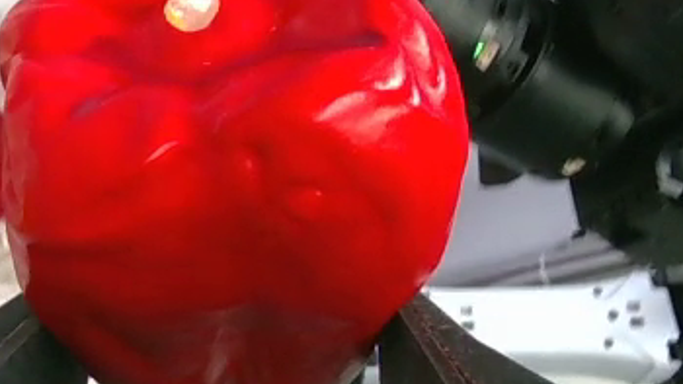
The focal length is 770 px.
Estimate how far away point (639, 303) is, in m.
0.477
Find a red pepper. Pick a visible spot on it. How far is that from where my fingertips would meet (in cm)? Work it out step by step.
Where the fingertips would meet: pixel (230, 296), depth: about 14.9 cm
Red pepper: pixel (239, 133), depth: about 9.4 cm
Forward = object depth - fingertip depth = 9.4 - 14.9 = -5.5 cm
Right of the fingertips: about 0.3 cm
Down from the fingertips: about -2.7 cm
Straight-line distance = sqrt(forward^2 + right^2 + down^2) = sqrt((-5.5)^2 + 0.3^2 + (-2.7)^2) = 6.1 cm
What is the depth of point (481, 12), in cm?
22.2
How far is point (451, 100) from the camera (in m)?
0.103
